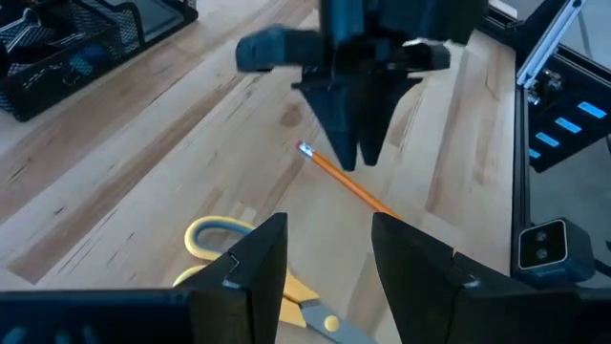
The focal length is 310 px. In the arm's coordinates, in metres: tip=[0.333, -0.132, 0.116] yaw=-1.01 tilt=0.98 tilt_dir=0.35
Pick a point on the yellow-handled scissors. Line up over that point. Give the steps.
Yellow-handled scissors: pixel (304, 313)
Where the gripper would land: (264, 308)
Offset right in the image ≈ 0.027 m
Offset up in the image ≈ -0.004 m
Image right, in the arm's axes = (cos(yaw), sin(yaw)) = (cos(-1.01), sin(-1.01)) = (0.532, -0.847)
Image up, in the arm's axes = (-sin(yaw), cos(yaw)) = (0.847, 0.532)
Move = offset right × image right + offset up × image up = 0.027 × (0.532, -0.847) + (-0.004) × (0.847, 0.532) = (0.011, -0.025) m
Goal = tip + move = (0.333, -0.132) + (0.011, -0.025) = (0.344, -0.157) m
Length of the move = √(0.011² + (-0.025)²) = 0.027 m
Lined up to begin with (within 0.02 m)? 0.027 ≥ 0.02, so no
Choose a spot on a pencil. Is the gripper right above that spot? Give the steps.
Pencil: pixel (306, 149)
Where the gripper would land: (264, 308)
Offset right in the image ≈ 0.029 m
Offset up in the image ≈ 0.145 m
Image right, in the arm's axes = (cos(yaw), sin(yaw)) = (cos(-1.01), sin(-1.01)) = (0.532, -0.847)
Image up, in the arm's axes = (-sin(yaw), cos(yaw)) = (0.847, 0.532)
Move = offset right × image right + offset up × image up = 0.029 × (0.532, -0.847) + 0.145 × (0.847, 0.532) = (0.138, 0.053) m
Goal = tip + move = (0.333, -0.132) + (0.138, 0.053) = (0.471, -0.079) m
Length of the move = √(0.138² + 0.053²) = 0.148 m
Lined up (within 0.02 m)? 0.148 ≥ 0.02, so no
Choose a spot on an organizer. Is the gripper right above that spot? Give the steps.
Organizer: pixel (117, 36)
Where the gripper would land: (264, 308)
Offset right in the image ≈ -0.157 m
Offset up in the image ≈ 0.211 m
Image right, in the arm's axes = (cos(yaw), sin(yaw)) = (cos(-1.01), sin(-1.01)) = (0.532, -0.847)
Image up, in the arm's axes = (-sin(yaw), cos(yaw)) = (0.847, 0.532)
Move = offset right × image right + offset up × image up = -0.157 × (0.532, -0.847) + 0.211 × (0.847, 0.532) = (0.095, 0.245) m
Goal = tip + move = (0.333, -0.132) + (0.095, 0.245) = (0.428, 0.113) m
Length of the move = √(0.095² + 0.245²) = 0.263 m
Lined up (within 0.02 m)? 0.263 ≥ 0.02, so no
